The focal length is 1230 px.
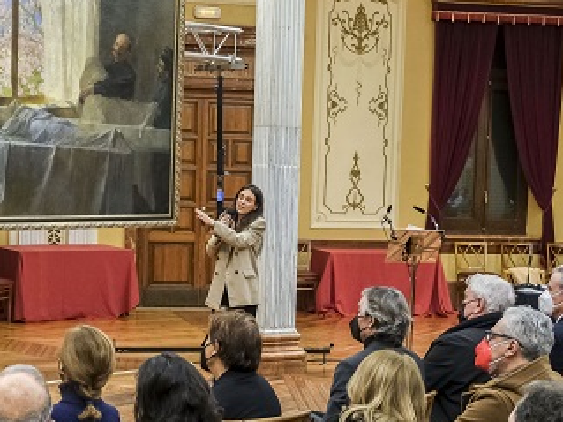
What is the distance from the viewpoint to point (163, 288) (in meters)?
12.8

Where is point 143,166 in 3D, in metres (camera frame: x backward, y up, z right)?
(-9.31, 0.33, -1.04)

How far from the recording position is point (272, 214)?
9014 millimetres

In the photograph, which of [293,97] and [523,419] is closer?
[523,419]

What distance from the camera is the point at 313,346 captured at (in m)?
10.2

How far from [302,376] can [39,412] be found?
612cm

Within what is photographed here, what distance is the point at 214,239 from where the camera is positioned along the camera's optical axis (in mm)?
8431

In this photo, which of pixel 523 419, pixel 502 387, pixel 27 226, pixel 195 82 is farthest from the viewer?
pixel 195 82

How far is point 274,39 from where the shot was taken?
29.8 feet

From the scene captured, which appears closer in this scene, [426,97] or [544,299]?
[544,299]

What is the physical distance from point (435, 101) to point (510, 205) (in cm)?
153

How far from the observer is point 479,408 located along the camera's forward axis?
4.14 meters

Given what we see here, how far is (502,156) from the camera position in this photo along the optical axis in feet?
45.8

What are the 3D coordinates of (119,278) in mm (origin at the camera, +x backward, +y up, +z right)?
(-11802, -644, -1560)

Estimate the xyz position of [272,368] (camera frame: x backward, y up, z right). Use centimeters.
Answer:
(-886, -113, -6)

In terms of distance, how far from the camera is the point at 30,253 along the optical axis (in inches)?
446

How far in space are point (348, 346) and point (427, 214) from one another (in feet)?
11.0

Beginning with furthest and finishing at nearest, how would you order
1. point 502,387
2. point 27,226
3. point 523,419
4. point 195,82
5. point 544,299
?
point 195,82 → point 27,226 → point 544,299 → point 502,387 → point 523,419

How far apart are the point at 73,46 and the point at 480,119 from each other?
250 inches

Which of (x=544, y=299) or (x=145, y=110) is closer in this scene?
(x=544, y=299)

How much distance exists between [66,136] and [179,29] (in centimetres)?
134

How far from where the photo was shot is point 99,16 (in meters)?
8.76

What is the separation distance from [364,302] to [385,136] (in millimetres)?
8955
